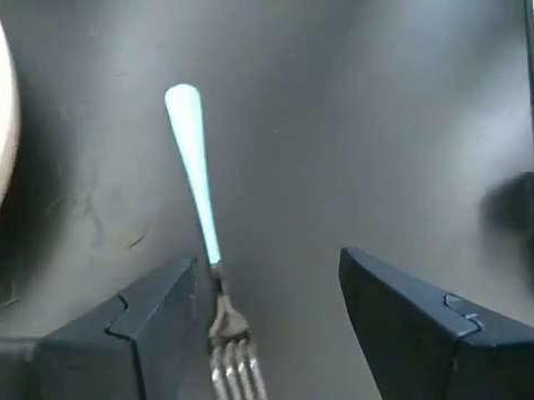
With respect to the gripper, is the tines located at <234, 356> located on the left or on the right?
left
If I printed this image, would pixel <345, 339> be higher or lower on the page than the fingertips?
lower
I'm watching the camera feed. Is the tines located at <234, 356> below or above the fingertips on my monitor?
below
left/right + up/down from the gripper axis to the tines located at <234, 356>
left 1.3 cm, then down 7.8 cm
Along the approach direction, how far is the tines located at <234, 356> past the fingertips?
4.6 cm
